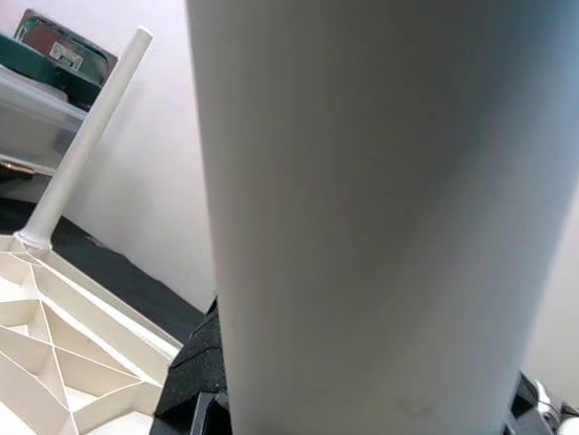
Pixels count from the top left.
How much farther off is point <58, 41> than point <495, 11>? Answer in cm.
73.7
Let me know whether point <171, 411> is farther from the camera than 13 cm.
no
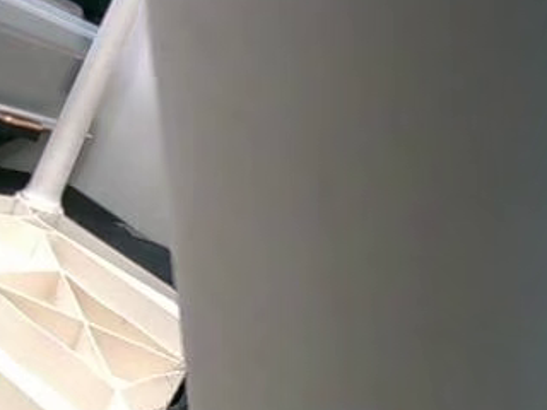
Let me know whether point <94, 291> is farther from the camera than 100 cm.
no
